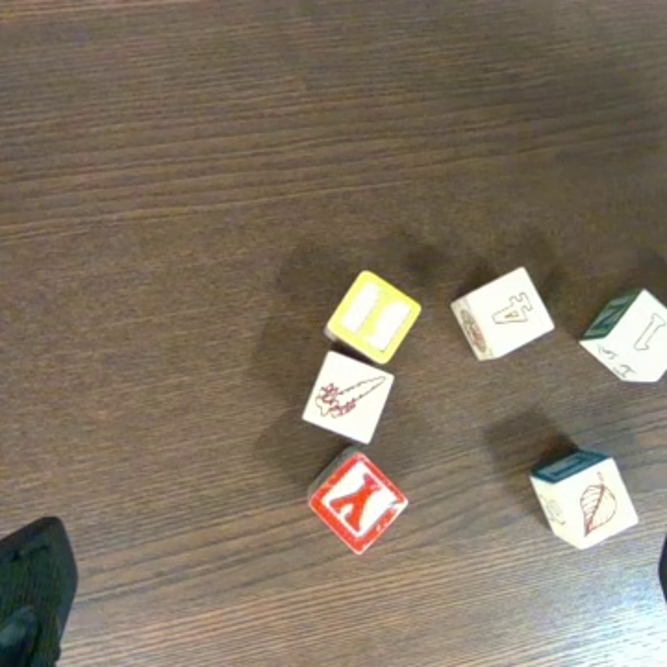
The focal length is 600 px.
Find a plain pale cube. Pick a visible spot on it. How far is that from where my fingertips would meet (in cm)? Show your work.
Where the fingertips would meet: at (367, 548), depth ≈ 9.5 cm
Plain pale cube: at (636, 336), depth ≈ 26.5 cm
Ahead = object depth - fingertip depth = 26.5 - 9.5 = 17.0 cm
Right of the fingertips ≈ 11.7 cm
Down from the fingertips ≈ -3.3 cm
Straight-line distance = √(ahead² + right² + down²) = √(17.0² + 11.7² + (-3.3)²) = 20.9 cm
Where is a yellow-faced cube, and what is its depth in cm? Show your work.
Position in the image: (377, 314)
Edges: (354, 348), (393, 288)
Size in the image = √((393 - 354)² + (348 - 288)²) = 72 px
Actual size ≈ 3.0 cm
Distance from the camera = focal length · actual size / size in the image = 600 · 3.0 / 72 = 25.0 cm
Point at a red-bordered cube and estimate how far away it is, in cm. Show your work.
Position in the image: (356, 499)
Edges: (326, 470), (385, 529)
Size in the image = √((385 - 326)² + (529 - 470)²) = 83 px
Actual size ≈ 3.4 cm
Distance from the camera = focal length · actual size / size in the image = 600 · 3.4 / 83 = 24.6 cm
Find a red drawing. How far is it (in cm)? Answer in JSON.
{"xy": [330, 399], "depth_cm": 24.7}
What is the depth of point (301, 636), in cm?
26.7
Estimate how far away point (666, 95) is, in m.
0.312
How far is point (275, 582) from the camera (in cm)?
26.8
